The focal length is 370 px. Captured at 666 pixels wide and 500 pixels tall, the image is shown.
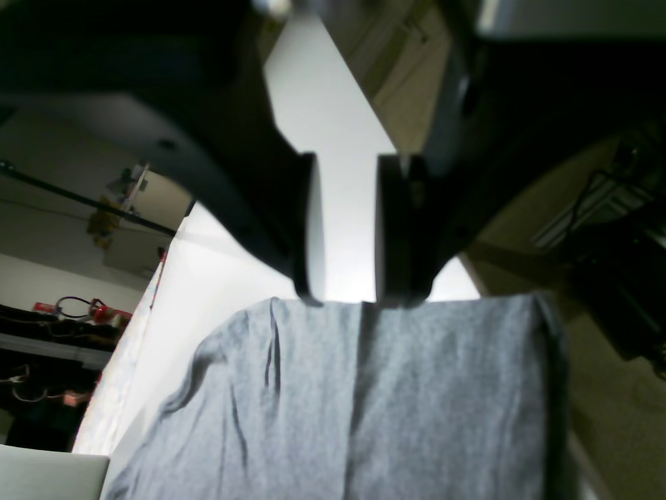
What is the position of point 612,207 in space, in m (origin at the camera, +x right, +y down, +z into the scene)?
(0.568, -0.086, 0.741)

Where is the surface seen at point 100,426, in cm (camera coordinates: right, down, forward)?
(-52.2, 39.7, 87.0)

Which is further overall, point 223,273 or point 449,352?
point 223,273

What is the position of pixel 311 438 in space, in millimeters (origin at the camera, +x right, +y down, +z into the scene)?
(-12, 105, 208)

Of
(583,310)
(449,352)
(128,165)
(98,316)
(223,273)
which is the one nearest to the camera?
(449,352)

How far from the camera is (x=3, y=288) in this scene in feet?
8.401

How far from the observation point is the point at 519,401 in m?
0.122

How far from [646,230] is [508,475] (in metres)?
0.773

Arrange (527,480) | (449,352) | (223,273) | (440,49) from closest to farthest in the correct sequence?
(527,480), (449,352), (223,273), (440,49)

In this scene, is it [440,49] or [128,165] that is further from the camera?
[128,165]

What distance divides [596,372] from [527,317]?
29.20 inches

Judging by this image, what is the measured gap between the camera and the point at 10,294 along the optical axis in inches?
101.08

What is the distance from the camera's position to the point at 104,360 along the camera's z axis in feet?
4.566

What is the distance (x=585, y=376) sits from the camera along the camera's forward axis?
70.9cm

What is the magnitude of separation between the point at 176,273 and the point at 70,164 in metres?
3.213

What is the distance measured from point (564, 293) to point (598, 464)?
0.323 metres

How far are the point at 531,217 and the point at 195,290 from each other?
0.808 metres

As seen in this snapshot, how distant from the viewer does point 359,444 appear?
0.576ft

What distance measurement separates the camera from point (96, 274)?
9.820ft

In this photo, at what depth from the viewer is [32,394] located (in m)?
1.323

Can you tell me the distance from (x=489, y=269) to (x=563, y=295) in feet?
0.659

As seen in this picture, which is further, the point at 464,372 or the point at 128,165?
the point at 128,165

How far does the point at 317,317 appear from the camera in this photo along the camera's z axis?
24.8 centimetres
